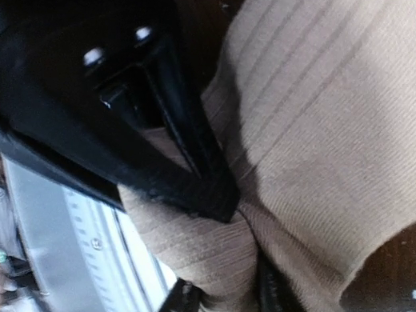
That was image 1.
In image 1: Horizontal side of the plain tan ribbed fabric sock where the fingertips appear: left
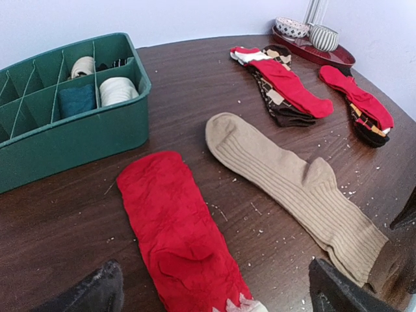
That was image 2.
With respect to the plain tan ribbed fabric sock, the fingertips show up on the left side of the frame.
